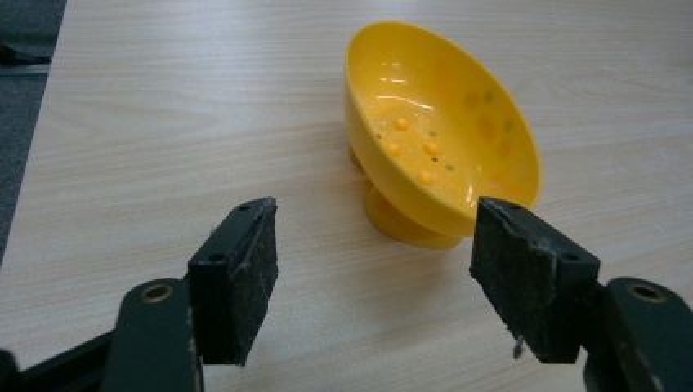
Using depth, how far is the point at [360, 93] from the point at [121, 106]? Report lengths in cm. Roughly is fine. roughly 13 cm
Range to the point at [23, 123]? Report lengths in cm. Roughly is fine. roughly 89 cm
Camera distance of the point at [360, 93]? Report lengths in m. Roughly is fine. roughly 0.18 m
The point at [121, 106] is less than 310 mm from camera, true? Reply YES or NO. YES
